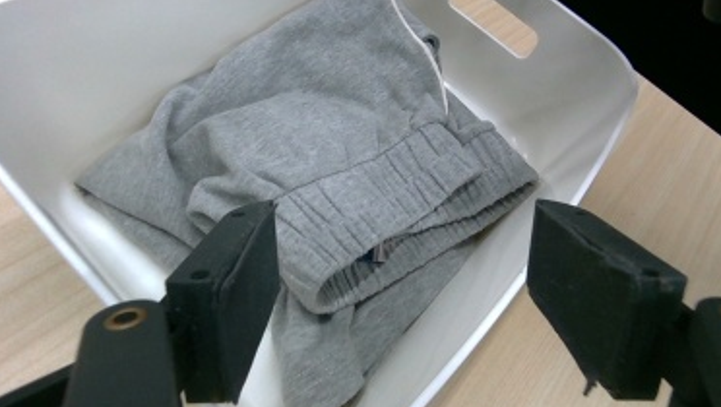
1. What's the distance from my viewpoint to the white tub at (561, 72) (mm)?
265
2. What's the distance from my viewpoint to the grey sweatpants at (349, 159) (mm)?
221
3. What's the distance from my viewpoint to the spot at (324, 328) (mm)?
184
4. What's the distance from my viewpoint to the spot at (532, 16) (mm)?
262
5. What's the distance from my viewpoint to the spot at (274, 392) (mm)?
190
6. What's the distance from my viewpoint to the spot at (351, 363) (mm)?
174
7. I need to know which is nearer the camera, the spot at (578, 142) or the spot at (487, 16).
spot at (578, 142)
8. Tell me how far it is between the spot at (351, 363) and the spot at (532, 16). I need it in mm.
234
